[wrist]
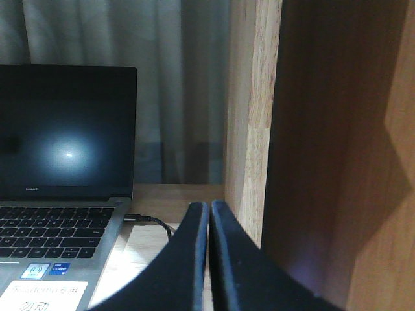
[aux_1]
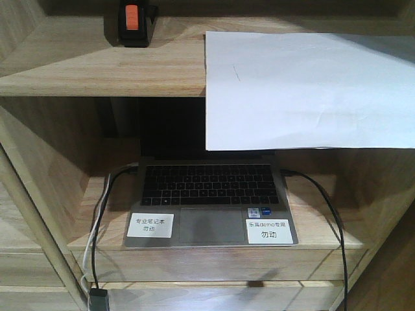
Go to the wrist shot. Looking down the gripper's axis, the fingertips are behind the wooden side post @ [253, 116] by 138 millimeters.
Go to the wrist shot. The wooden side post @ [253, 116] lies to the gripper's right.
